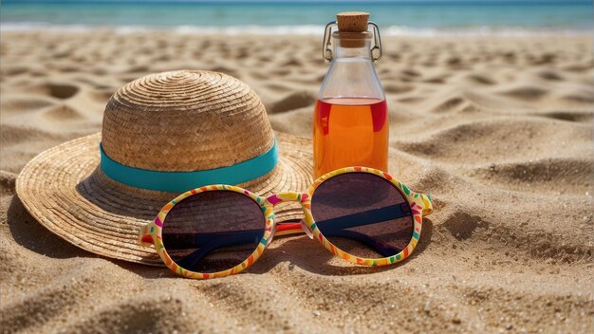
Q: narrower than 3.8 centimetres, the glass bottle?
A: no
Q: The hat crown at [185, 121] and the glass bottle at [351, 100]: distance? Answer in a sentence.
A: The estimated distance from the glass bottle at [351, 100] to the hat crown at [185, 121] is 18.4 centimetres.
Q: Which has the bigger maximum extent, the hat crown or the metal swing-top clasp? Answer in a sentence.
A: Regardless of how they appear in the image, the bigger of the hat crown and the metal swing-top clasp is the hat crown.
Q: The straw hat — real length? Answer in a sentence.
A: At full length, the straw hat measures close to 31.0 centimetres.
Q: Along the viewing direction, how far away is the hat crown? Answer in a sentence.
A: The distance between the lens and the hat crown is 86.8 centimetres.
Q: i need the depth for the metal swing-top clasp
Answer in a sentence.
A: From where the picture was taken, the metal swing-top clasp is about 94.0 centimetres away.
